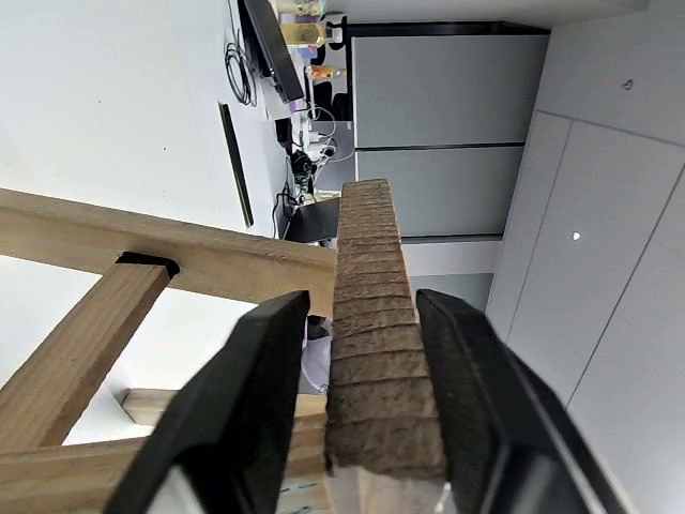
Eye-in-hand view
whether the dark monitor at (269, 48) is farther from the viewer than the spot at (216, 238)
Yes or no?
yes
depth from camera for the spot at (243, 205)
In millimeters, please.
~606 mm
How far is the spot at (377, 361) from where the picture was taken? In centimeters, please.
~8 cm
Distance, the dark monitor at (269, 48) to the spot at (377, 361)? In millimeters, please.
~759 mm
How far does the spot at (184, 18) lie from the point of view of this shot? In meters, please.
~0.40 m
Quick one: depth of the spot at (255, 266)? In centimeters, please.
~15 cm
